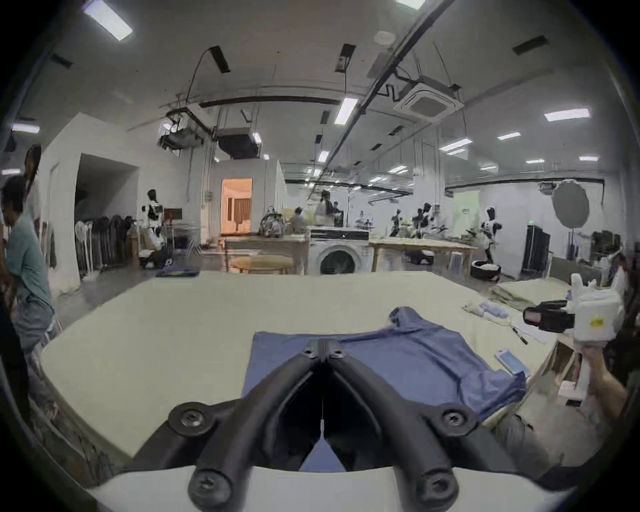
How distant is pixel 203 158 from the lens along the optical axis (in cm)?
493.0

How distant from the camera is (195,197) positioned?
5110 millimetres

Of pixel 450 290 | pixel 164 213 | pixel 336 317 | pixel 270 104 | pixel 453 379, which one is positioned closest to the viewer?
pixel 453 379

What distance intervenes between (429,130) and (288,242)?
25.306 ft

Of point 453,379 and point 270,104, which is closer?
point 453,379

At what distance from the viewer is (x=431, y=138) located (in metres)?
5.686

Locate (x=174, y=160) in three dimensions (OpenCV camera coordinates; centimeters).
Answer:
(-451.8, -298.9, 426.5)

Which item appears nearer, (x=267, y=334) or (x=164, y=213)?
(x=267, y=334)

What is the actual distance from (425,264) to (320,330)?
14.853ft

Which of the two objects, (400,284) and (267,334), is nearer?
(267,334)

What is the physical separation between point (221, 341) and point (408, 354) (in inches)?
21.95

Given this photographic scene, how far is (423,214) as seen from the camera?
4278 mm

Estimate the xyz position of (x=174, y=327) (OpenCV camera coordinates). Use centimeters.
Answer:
(-49.4, 23.9, 49.1)

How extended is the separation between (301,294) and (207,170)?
6.461 meters

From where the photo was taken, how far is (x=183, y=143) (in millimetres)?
4122

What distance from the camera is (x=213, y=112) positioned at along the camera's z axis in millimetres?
4438

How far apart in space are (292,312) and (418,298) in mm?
640

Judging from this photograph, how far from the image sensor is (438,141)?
5.683m

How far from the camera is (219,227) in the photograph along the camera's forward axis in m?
6.109

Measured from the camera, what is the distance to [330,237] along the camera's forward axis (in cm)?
175.4

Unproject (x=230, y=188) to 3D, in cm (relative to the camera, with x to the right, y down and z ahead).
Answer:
(-317.6, -241.0, 600.5)

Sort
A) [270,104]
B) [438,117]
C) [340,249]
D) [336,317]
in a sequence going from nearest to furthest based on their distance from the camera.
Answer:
[336,317] → [340,249] → [438,117] → [270,104]

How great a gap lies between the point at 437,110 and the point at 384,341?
4145mm
